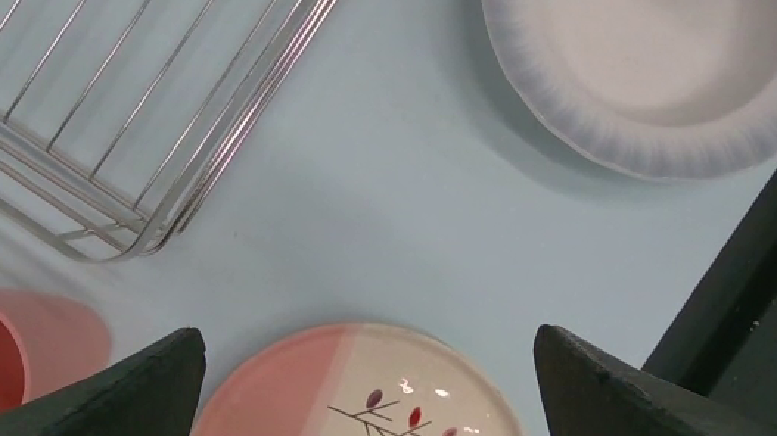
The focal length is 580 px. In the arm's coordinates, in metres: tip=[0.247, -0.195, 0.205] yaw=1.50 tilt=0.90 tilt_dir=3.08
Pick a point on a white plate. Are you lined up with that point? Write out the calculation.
White plate: at (656, 40)
Where the gripper would land if lowered straight down: (374, 309)
Error right in the image ≈ 0.170 m
Error up in the image ≈ 0.158 m
Image right, in the arm's axes = (cos(yaw), sin(yaw)) = (cos(1.50), sin(1.50)) = (0.071, 0.997)
Image up, in the arm's axes = (-sin(yaw), cos(yaw)) = (-0.997, 0.071)
Move = error right × image right + error up × image up = 0.170 × (0.071, 0.997) + 0.158 × (-0.997, 0.071) = (-0.145, 0.181) m
Goal = tip + move = (0.247, -0.195) + (-0.145, 0.181) = (0.102, -0.014) m
Length of the move = √((-0.145)² + 0.181²) = 0.232 m
Lined up (within 0.02 m)? 0.232 ≥ 0.02, so no
